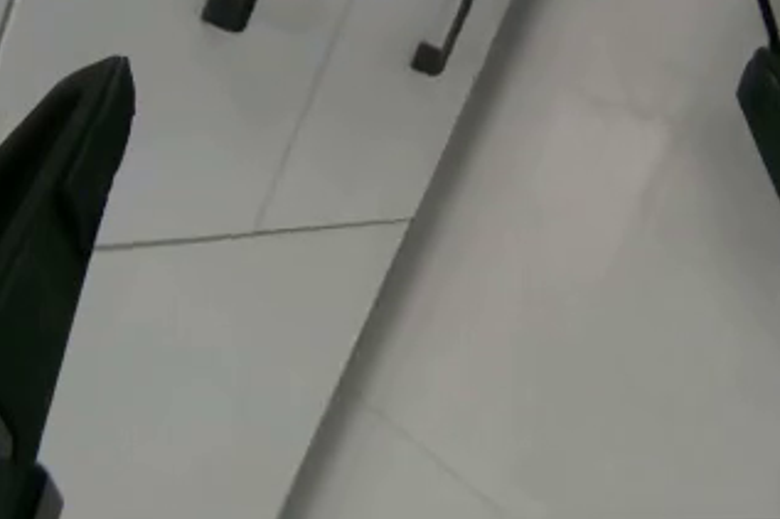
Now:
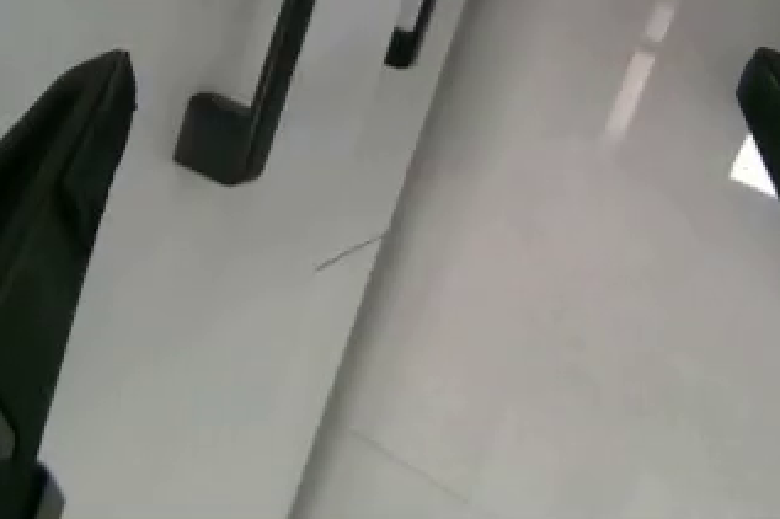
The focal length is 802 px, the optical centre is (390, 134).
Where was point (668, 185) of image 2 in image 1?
[633, 202]
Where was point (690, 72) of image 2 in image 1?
[656, 114]
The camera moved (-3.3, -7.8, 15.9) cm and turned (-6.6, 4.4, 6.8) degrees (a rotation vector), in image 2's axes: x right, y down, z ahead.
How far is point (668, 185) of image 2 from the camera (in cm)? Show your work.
Same point in image 1: (633, 202)
Lens distortion: small
Without the rotation = (633, 202) rotated by (6.6, -4.4, -6.8) degrees = (568, 84)
Disparity in y = 84 − 185 = -101 px
Pixels from centre = 84 − 134 = -50 px
Depth = (focal length × move down − pixels from centre × move ahead) / disparity = (802 × (-7.8) − (-50) × 15.9) / (-101) = (-6255.6 − (-795)) / (-101) = -5460.6 / (-101) = 54.1 cm
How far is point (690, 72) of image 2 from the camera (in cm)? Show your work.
Same point in image 1: (656, 114)
Lens distortion: small
Without the rotation = (656, 114) rotated by (6.6, -4.4, -6.8) degrees = (582, -5)
Disparity in x = 582 − 690 = -108 px
Pixels from centre = 582 − 390 = 192 px
Depth = (focal length × move right − pixels from centre × move ahead) / disparity = (802 × (-3.3) − 192 × 15.9) / (-108) = (-2646.6 − 3052.8) / (-108) = -5699.4 / (-108) = 52.8 cm
